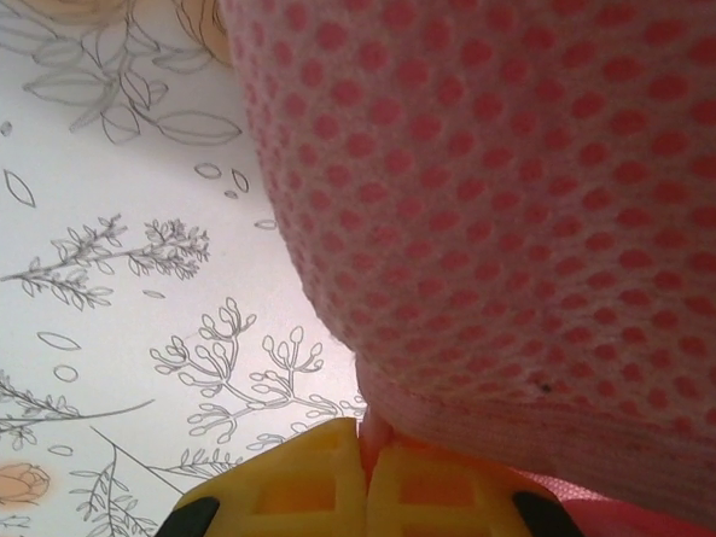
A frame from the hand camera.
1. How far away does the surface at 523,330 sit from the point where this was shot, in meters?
0.067 m.
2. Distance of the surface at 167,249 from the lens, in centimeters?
13.3 cm.
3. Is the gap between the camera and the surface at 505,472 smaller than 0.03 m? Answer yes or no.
No.
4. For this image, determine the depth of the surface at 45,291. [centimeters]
13.1 cm.
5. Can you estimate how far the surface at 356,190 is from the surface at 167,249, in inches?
3.6 in.
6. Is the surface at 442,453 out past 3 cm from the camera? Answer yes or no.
Yes.
